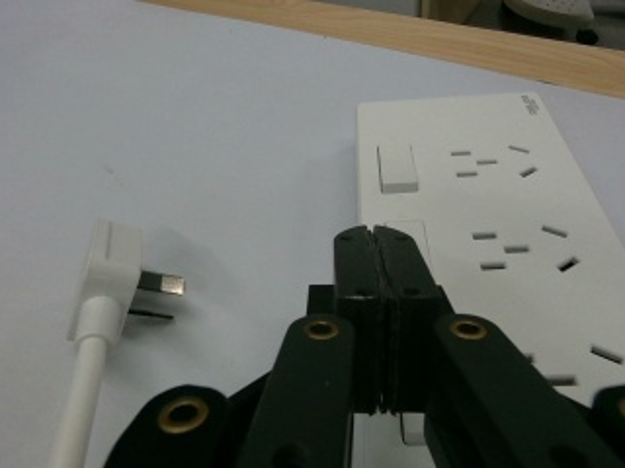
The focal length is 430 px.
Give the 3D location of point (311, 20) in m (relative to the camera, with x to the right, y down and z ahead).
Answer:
(-0.001, -0.189, 0.374)

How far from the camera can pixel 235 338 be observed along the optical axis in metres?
0.156

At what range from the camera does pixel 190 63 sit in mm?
304

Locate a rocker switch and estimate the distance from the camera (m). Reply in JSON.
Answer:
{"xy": [397, 168], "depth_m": 0.165}

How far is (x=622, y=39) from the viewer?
4.723 ft

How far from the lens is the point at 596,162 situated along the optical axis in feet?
0.625

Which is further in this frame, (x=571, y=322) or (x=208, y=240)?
(x=208, y=240)

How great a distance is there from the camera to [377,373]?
79 millimetres

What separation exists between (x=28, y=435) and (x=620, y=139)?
0.273 meters

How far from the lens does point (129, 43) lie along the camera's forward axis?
33.7 centimetres

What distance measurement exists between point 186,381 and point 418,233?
0.311ft

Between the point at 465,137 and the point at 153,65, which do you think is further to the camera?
the point at 153,65

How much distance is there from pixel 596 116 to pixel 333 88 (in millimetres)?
145

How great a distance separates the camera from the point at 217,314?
0.163 metres

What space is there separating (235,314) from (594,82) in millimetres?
270

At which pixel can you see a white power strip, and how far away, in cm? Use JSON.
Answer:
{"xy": [506, 242], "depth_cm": 13.7}

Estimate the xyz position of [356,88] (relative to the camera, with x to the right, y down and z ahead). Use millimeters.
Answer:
(27, -88, 255)

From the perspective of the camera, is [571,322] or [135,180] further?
[135,180]

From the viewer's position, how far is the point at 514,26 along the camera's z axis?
1.529 metres
